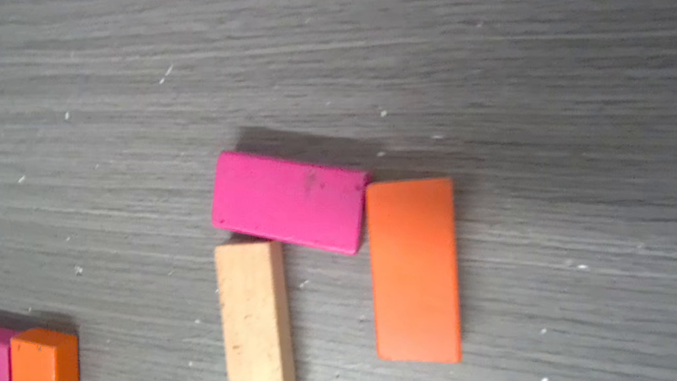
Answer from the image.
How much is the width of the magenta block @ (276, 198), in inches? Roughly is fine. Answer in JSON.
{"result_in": 1}

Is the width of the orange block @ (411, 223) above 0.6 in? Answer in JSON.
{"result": true}

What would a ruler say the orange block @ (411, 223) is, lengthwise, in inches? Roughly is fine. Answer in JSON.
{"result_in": 2}

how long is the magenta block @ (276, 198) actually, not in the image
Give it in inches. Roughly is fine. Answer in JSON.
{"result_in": 2}

